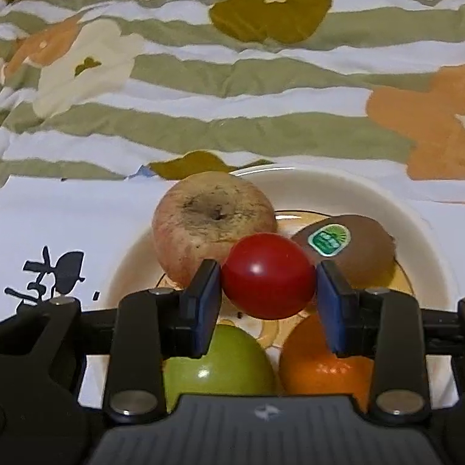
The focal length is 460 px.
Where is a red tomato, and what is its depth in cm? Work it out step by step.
Pixel: (265, 273)
Opposite edges: (235, 244), (300, 310)
Span in the image = sqrt((300 - 235)^2 + (310 - 244)^2) = 93 px
Real span ≈ 3.1 cm
Distance = focal length * real span / span in the image = 460 * 3.1 / 93 = 15.3 cm
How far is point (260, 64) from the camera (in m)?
0.749
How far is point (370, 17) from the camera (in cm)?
71.2
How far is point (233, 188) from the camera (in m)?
0.249
